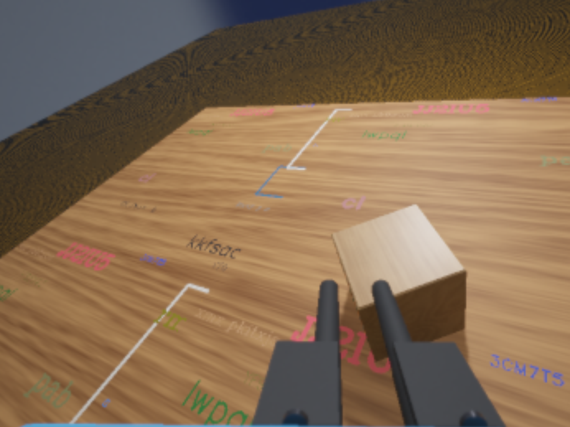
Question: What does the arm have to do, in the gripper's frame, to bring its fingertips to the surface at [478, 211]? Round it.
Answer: right: 11 cm / up: 1 cm / forward: 14 cm

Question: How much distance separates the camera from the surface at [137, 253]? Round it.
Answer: 36 cm

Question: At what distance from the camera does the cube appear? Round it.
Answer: 18 cm

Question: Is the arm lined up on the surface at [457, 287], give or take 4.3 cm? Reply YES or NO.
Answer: NO

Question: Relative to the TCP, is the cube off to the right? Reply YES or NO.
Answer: YES

